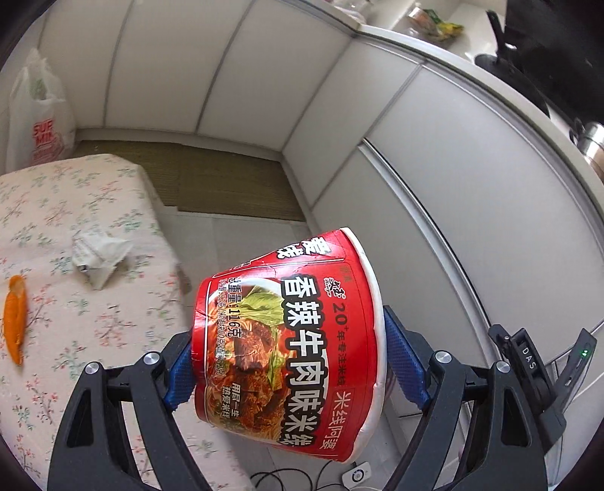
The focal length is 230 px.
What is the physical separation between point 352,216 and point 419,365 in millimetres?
602

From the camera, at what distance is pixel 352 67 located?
61.8 centimetres

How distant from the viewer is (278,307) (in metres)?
0.094

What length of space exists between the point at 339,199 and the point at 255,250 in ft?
0.976

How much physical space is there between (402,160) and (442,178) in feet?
0.388

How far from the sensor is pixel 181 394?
69 millimetres

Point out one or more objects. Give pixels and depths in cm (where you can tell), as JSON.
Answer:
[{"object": "counter", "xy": [94, 302]}, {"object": "red instant-noodle bowl", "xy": [291, 348], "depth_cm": 8.5}, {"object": "crumpled white wrapper", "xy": [100, 259], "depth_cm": 20.7}]

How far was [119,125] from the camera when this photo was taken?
0.590m

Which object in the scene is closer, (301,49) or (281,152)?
(301,49)

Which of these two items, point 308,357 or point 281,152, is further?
point 281,152

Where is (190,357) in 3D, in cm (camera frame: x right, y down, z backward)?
(-4.5, 4.5, -8.4)

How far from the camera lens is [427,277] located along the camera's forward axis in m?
0.449

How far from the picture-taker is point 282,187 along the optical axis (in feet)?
3.191

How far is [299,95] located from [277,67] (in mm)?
159

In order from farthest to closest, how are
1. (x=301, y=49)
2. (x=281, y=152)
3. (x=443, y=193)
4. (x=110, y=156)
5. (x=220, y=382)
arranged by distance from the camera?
(x=281, y=152) → (x=301, y=49) → (x=443, y=193) → (x=110, y=156) → (x=220, y=382)

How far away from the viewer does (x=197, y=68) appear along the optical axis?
0.555 metres

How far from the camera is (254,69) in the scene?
634 millimetres

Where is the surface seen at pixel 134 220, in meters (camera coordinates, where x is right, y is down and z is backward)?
(-0.241, -0.043, -0.282)
